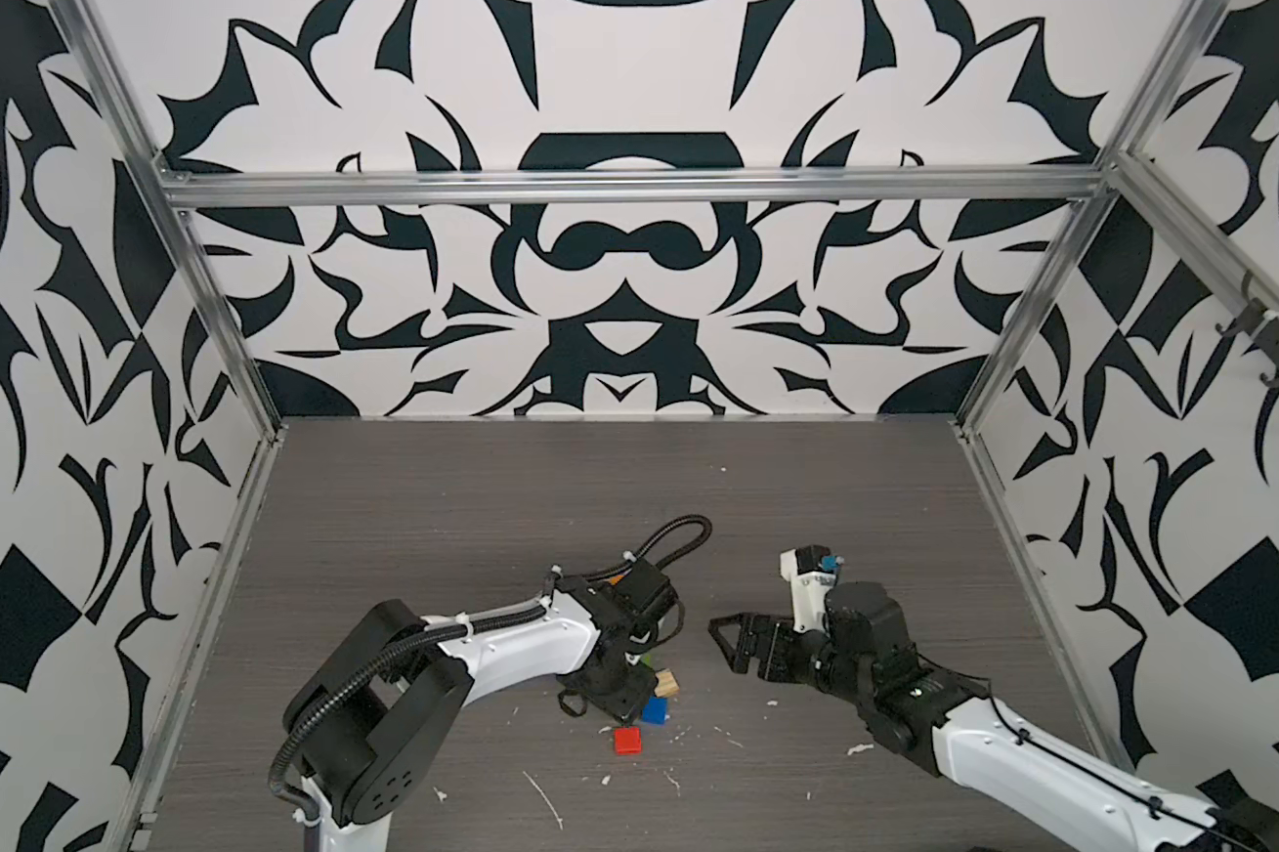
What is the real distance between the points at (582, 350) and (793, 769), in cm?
68.0
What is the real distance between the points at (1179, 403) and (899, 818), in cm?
57.1
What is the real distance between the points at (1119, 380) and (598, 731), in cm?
79.1
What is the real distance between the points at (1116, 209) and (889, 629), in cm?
70.5
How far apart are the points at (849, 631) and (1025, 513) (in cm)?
67.7
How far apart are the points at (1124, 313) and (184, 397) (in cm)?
125.2
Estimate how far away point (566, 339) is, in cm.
116.4
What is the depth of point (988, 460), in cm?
124.7
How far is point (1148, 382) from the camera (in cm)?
89.4
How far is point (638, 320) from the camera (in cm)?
114.3
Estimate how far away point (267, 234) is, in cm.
102.0
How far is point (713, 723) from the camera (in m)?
0.91
